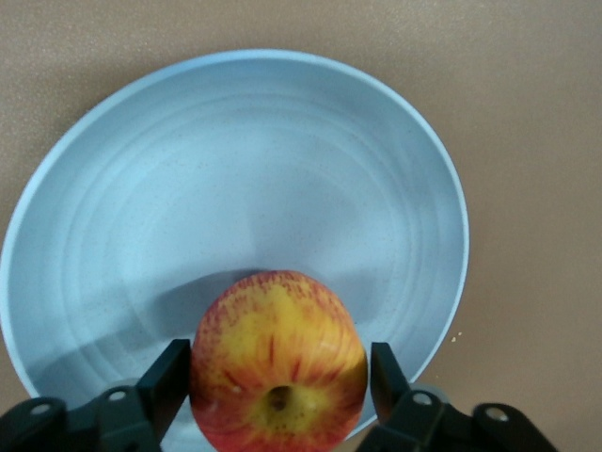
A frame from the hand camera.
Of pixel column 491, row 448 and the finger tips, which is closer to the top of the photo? the finger tips
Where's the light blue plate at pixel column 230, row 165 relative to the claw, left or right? left
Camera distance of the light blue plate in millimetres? 159 mm
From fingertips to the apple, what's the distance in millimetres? 45 mm
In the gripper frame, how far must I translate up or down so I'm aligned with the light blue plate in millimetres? 91 mm up
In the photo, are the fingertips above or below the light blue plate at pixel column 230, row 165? below
